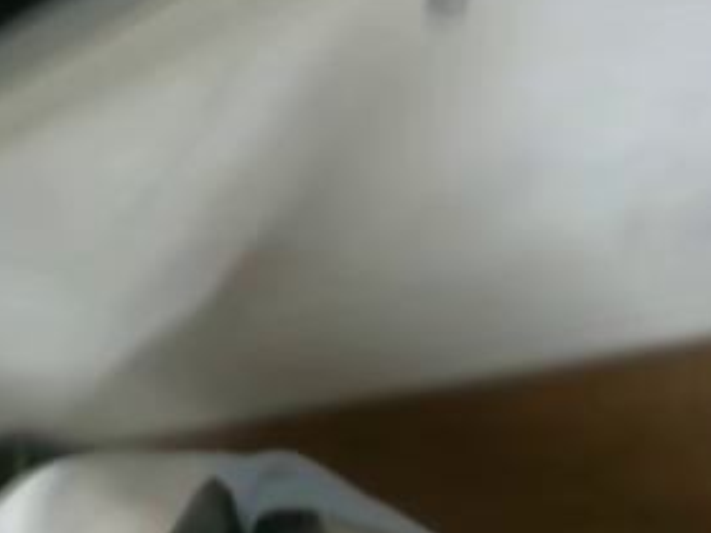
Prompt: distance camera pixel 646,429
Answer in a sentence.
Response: In camera coordinates, pixel 646,429 has a depth of 561 millimetres.

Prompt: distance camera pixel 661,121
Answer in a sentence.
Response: In camera coordinates, pixel 661,121 has a depth of 410 millimetres.

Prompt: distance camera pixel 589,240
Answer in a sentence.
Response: In camera coordinates, pixel 589,240 has a depth of 493 millimetres.

